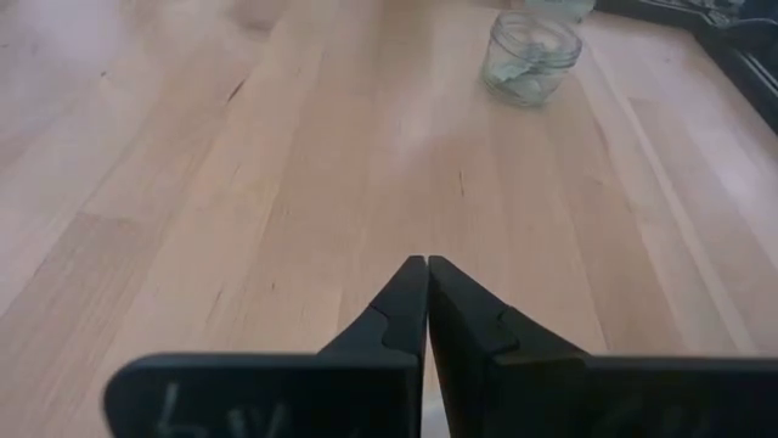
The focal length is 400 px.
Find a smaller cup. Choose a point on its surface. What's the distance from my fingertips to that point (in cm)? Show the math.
Where the fingertips would meet: at (426, 286), depth: about 10.9 cm
Smaller cup: at (533, 50), depth: about 30.8 cm
Forward = object depth - fingertip depth = 30.8 - 10.9 = 19.9 cm
Right of the fingertips: about 10.3 cm
Down from the fingertips: about -15.1 cm
Straight-line distance = sqrt(forward^2 + right^2 + down^2) = sqrt(19.9^2 + 10.3^2 + (-15.1)^2) = 27.0 cm
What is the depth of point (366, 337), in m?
0.062
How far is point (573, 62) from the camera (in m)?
0.311
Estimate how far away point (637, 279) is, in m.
0.236
